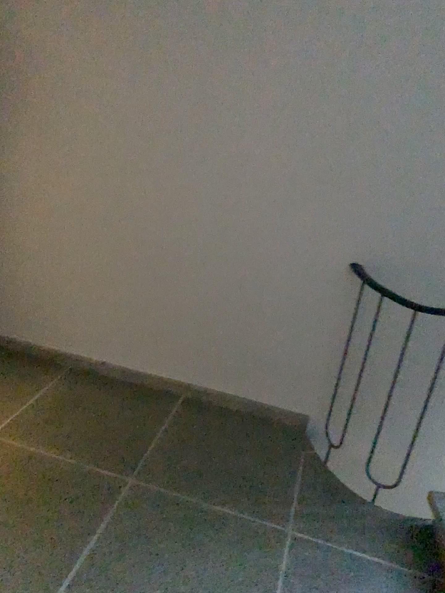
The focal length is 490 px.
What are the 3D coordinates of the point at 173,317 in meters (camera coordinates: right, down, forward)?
(-0.25, 0.14, 2.56)

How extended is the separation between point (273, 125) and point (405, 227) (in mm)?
719

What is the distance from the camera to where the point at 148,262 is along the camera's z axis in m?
2.49

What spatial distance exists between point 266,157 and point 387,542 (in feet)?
5.43

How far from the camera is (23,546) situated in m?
1.71

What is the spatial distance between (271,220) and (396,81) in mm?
754

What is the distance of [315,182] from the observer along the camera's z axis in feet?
7.07

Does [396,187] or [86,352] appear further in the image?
[86,352]

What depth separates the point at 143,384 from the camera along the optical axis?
2.70 meters

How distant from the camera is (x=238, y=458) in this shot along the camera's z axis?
2.27 meters

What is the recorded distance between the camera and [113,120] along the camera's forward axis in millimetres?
2293

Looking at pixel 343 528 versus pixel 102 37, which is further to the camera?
pixel 102 37

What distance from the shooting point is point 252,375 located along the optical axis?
2547 millimetres

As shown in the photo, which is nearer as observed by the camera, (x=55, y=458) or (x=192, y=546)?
(x=192, y=546)

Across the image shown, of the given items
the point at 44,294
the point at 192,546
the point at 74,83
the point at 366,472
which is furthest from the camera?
the point at 44,294

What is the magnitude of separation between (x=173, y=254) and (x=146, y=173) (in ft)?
1.35

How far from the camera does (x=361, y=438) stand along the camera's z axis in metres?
2.50

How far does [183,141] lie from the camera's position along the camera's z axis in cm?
224

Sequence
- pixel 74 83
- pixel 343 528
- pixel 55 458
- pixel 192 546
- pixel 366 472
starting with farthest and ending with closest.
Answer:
pixel 366 472, pixel 74 83, pixel 55 458, pixel 343 528, pixel 192 546

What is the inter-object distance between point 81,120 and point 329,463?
212cm

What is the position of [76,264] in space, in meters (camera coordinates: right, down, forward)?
(-0.77, -0.14, 2.60)

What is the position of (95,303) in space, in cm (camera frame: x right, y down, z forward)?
(-68, 7, 265)

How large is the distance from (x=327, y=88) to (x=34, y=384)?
2.02 m
